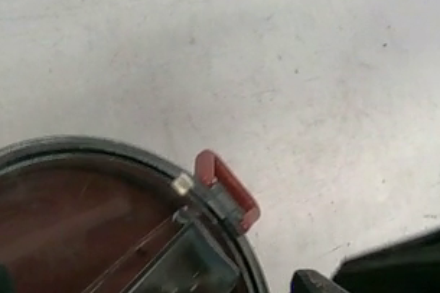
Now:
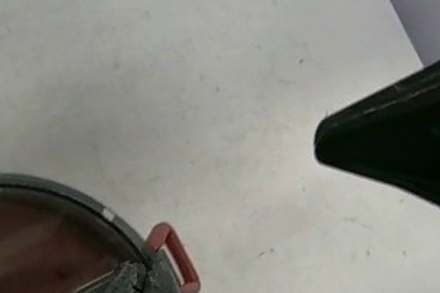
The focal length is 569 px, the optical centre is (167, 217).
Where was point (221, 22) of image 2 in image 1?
[302, 0]
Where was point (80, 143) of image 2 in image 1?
[152, 121]
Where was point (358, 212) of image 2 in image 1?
out of view
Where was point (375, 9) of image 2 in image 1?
out of view
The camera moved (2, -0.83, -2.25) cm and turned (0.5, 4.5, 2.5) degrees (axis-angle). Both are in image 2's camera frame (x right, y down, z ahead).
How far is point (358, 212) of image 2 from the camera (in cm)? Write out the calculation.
Same point in image 1: out of view, so can't triangulate
Depth by eye ≈ 53.8 cm
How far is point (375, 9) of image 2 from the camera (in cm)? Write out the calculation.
Same point in image 1: out of view, so can't triangulate
Depth by eye ≈ 63.8 cm
